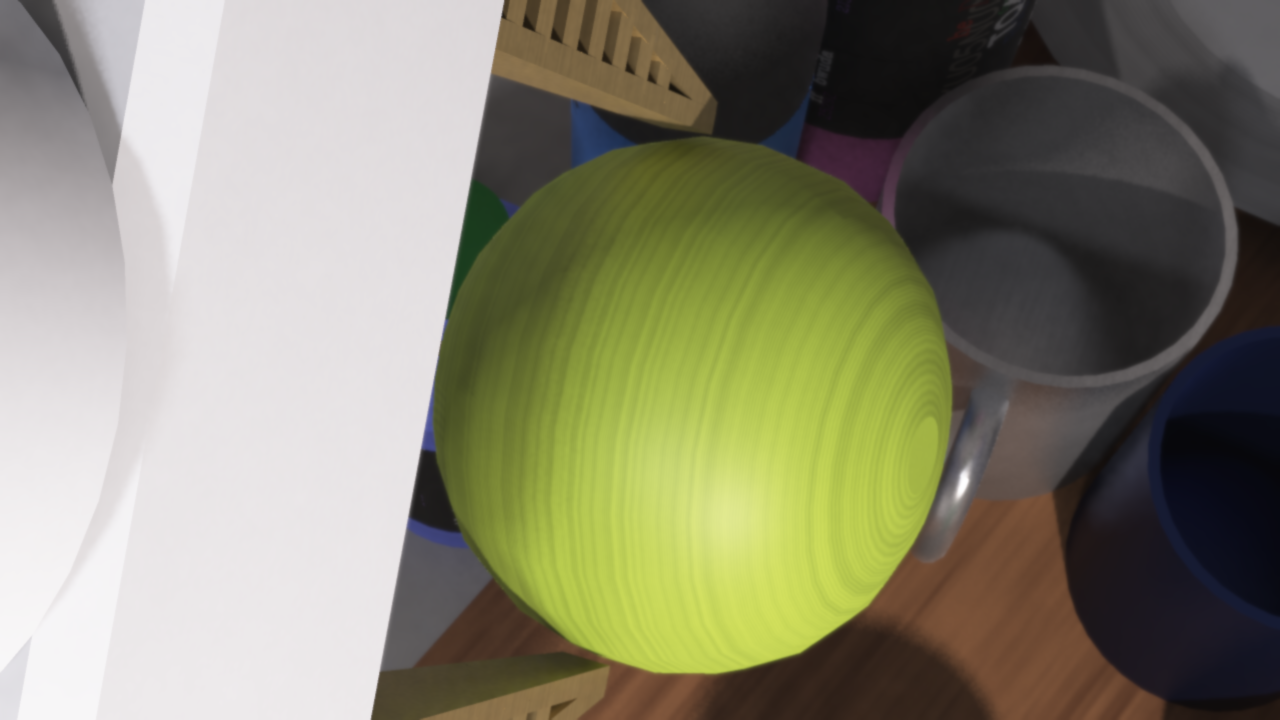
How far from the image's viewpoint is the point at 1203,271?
1.654ft

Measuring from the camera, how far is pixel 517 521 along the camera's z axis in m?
0.260

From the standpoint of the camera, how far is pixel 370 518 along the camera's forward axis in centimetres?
17.5

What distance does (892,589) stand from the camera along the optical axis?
54.4cm

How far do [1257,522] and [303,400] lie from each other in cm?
44.0

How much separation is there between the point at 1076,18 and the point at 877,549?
1.201ft

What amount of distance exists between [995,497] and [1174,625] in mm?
78

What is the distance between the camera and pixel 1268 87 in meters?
0.604

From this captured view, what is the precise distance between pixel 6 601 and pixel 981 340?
45.6 centimetres

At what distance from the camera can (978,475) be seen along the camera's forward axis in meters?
0.478

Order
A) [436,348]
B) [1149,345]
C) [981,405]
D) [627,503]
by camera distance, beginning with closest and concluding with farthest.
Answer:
[436,348]
[627,503]
[981,405]
[1149,345]

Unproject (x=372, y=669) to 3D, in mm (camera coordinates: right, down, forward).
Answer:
(-25, 29, 180)

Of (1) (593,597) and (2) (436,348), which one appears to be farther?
(1) (593,597)

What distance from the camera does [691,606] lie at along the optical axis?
0.258 meters

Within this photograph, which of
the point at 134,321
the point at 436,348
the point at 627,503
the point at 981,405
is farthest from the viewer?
the point at 981,405

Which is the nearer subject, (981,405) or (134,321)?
(134,321)

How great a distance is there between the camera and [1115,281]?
571 mm

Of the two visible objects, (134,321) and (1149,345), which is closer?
(134,321)

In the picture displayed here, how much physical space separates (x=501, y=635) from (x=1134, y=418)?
7.20 inches

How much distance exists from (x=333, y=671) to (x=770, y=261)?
10.0 cm

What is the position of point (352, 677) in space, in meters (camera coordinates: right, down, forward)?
(-0.026, 0.029, 0.177)

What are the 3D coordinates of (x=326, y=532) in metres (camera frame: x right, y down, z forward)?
(-0.027, 0.015, 0.170)

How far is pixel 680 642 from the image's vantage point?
264mm
